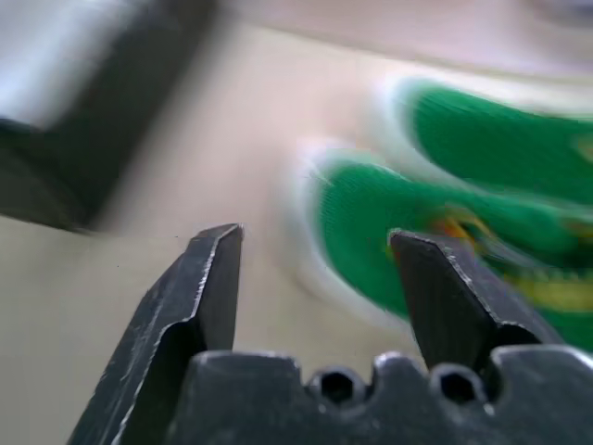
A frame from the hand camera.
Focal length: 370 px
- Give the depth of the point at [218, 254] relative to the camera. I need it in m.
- Approximately 0.077 metres.
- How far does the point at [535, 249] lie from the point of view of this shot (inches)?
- Approximately 6.3 inches.
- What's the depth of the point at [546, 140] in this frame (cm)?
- About 17.8 centimetres.
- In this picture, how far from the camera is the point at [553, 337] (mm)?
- Looks like 60 millimetres.
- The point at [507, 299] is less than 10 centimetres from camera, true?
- yep
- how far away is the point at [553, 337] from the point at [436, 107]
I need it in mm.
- Straight line: 158 millimetres.
